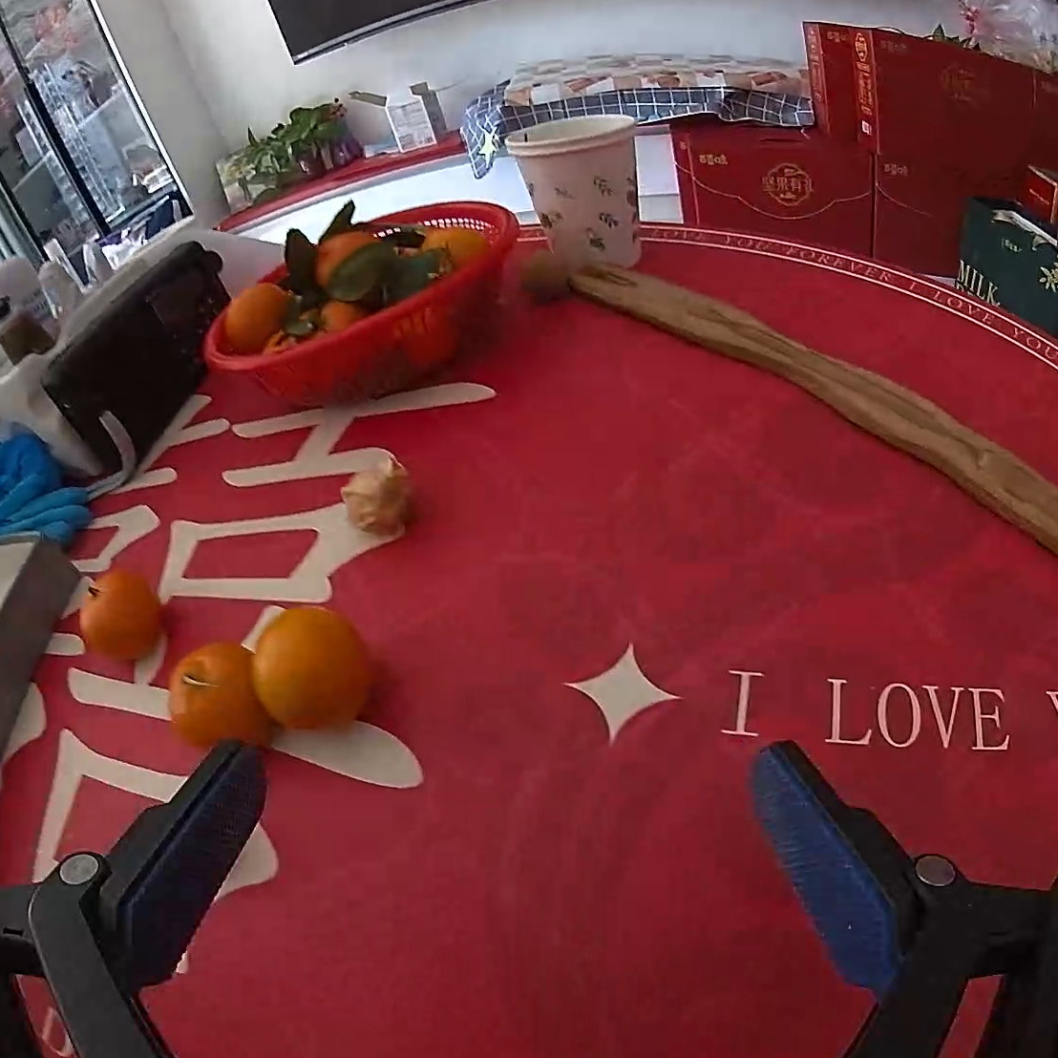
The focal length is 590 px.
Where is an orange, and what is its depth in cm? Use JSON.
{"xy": [311, 673], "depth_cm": 14.6}
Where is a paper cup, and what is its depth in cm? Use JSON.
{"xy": [577, 165], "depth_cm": 23.9}
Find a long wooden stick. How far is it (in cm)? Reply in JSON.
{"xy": [863, 397], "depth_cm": 18.0}
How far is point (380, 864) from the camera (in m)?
0.136
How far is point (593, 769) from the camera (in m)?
0.139
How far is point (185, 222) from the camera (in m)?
0.348
